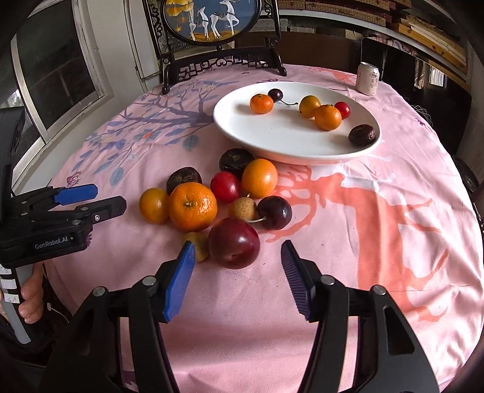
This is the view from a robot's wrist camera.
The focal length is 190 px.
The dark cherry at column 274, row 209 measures 2.8 cm across.
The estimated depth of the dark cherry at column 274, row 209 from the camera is 15.1 cm.
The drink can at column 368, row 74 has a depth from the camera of 31.4 cm.
